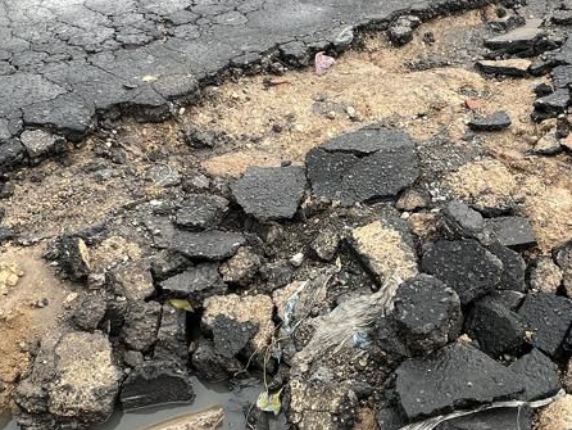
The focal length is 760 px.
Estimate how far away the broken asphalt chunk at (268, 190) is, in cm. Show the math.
Endpoints: (231, 193), (305, 193)
Physical span ≈ 30.8 cm
Span in the image = 305 - 231 = 74 px
Depth = focal length · physical span / span in the image = 760 · 30.8 / 74 = 316.3 cm
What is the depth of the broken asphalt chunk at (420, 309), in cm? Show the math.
Endpoints: (405, 281), (444, 345)
Physical span ≈ 23.4 cm
Span in the image = √((444 - 405)² + (345 - 281)²) = 75 px
Depth = focal length · physical span / span in the image = 760 · 23.4 / 75 = 237.1 cm
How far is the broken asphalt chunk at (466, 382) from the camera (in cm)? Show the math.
Endpoints: (395, 393), (510, 368)
Physical span ≈ 35.2 cm
Span in the image = √((510 - 395)² + (393 - 368)²) = 118 px
Depth = focal length · physical span / span in the image = 760 · 35.2 / 118 = 226.7 cm
